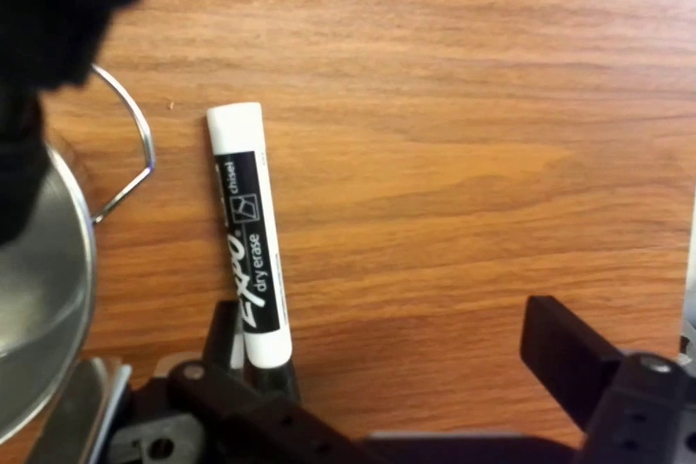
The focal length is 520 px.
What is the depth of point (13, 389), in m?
0.140
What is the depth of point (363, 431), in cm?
21.8
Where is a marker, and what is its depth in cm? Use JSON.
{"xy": [233, 119], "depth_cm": 16.5}
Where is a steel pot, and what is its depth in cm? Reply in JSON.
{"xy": [6, 355], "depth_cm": 17.2}
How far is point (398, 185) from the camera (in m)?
0.202
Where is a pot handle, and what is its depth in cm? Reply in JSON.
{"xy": [122, 94], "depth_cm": 17.1}
